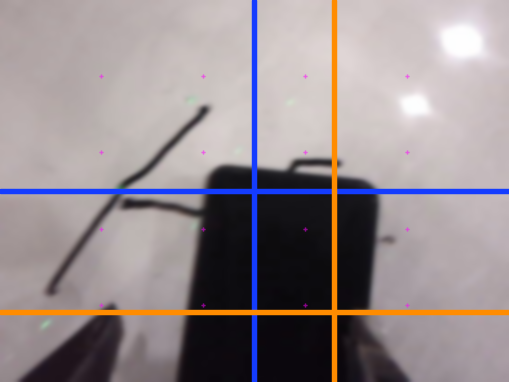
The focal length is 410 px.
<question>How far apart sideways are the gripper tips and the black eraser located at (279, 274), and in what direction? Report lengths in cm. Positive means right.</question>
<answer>+1.1</answer>
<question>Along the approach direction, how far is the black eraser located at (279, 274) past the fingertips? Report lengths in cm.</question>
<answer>2.9</answer>
